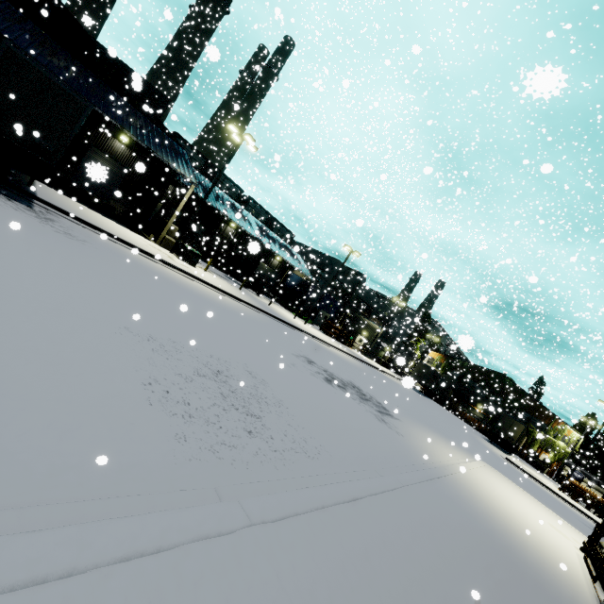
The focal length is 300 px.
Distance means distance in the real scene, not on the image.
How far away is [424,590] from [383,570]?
2.23 ft

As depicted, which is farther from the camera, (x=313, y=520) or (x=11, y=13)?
(x=11, y=13)

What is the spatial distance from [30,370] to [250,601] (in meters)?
3.73

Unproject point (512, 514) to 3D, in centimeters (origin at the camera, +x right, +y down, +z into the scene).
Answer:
(737, 744, 1055)

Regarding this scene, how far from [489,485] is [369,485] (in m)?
10.4

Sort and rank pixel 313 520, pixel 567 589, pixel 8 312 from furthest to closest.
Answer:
pixel 567 589 → pixel 8 312 → pixel 313 520

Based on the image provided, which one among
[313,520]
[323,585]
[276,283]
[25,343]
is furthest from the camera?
[276,283]

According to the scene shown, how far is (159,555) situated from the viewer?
2482 millimetres

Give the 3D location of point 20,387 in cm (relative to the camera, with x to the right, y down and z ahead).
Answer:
(-333, 101, 357)

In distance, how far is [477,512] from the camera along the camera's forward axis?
27.5 ft

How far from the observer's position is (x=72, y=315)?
5828 millimetres

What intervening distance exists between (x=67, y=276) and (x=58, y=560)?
7.28m

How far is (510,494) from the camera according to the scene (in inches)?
531

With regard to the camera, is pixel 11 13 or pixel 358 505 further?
pixel 11 13

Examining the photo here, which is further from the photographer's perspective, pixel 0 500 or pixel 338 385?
pixel 338 385

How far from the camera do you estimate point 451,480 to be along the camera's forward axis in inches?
391

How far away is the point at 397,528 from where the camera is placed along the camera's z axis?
202 inches

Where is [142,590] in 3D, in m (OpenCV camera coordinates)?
(-1.16, 2.10, 2.20)

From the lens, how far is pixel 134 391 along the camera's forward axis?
478 centimetres

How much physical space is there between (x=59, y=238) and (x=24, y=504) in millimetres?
10254

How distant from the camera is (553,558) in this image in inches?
343

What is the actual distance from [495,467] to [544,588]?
17.5m

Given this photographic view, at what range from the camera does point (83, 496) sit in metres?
2.83
